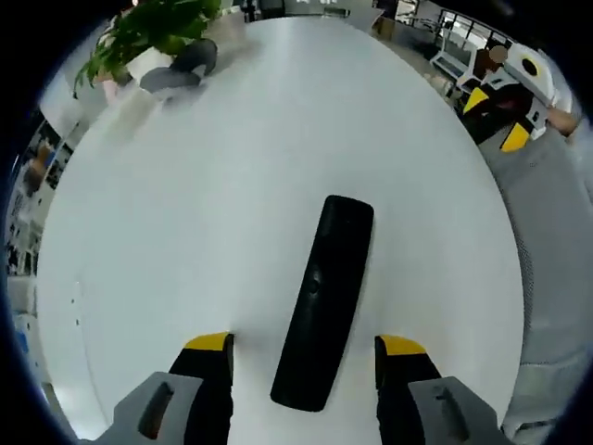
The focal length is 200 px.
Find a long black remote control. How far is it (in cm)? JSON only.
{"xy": [332, 280], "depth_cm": 11.7}
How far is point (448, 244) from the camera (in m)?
0.139
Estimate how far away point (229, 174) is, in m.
0.157
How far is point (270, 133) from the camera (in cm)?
17.3
